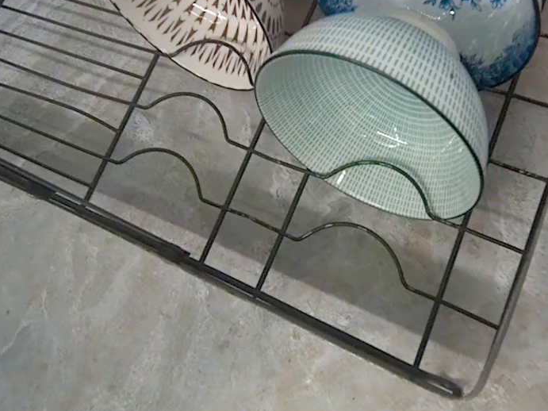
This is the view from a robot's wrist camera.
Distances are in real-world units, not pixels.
As the crow flies, the spot at pixel (82, 48) to the spot at pixel (103, 235) is 5.5 in.
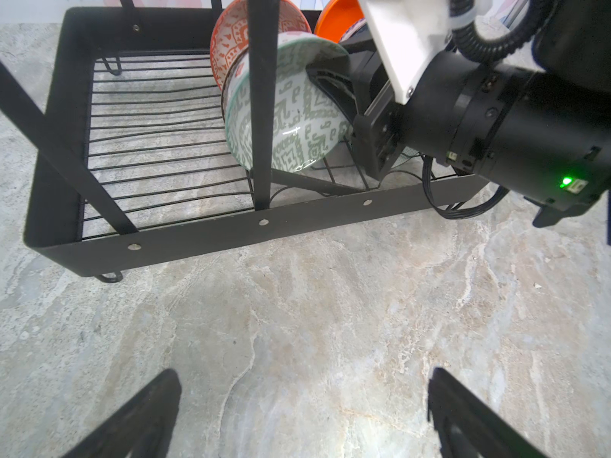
As the crow flies, the spot at pixel (36, 137) to the spot at pixel (28, 316) is 7.0 in.
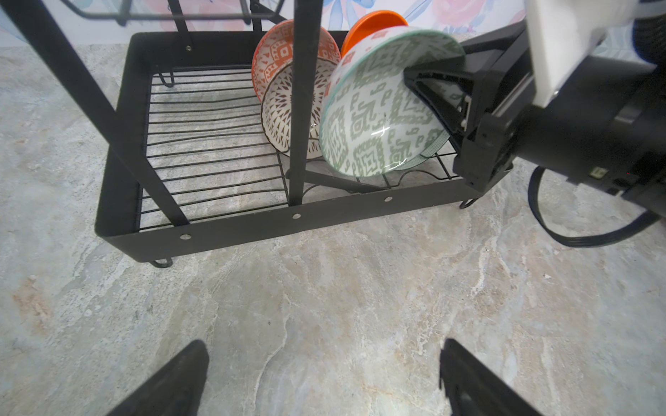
As the crow flies, the spot at pixel (345, 75) to the spot at pixel (205, 225) is 6.0 in.
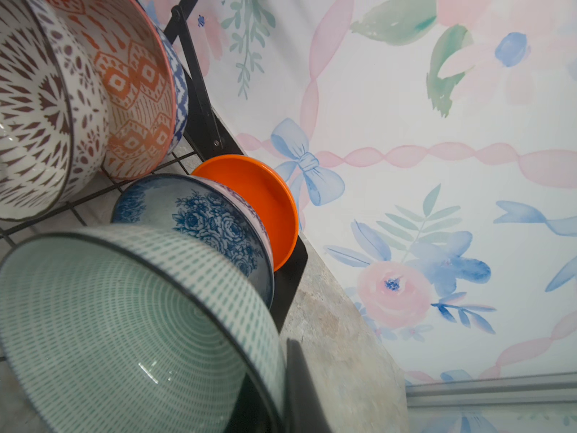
As the crow flies, the spot at pixel (58, 180) to the spot at pixel (390, 102) is 13.8 in.
